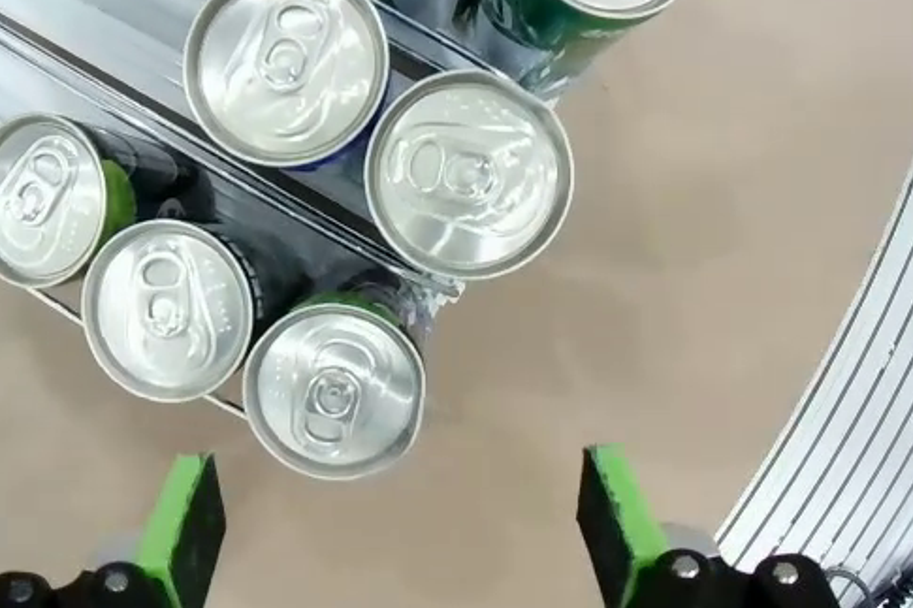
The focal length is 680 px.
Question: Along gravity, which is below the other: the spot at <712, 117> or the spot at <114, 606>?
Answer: The spot at <712, 117>

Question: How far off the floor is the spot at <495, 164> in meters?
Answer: 0.142 meters

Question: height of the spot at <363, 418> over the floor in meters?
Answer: 0.124 meters

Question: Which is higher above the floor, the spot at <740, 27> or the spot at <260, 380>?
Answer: The spot at <260, 380>

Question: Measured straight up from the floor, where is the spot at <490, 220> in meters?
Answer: 0.142 meters

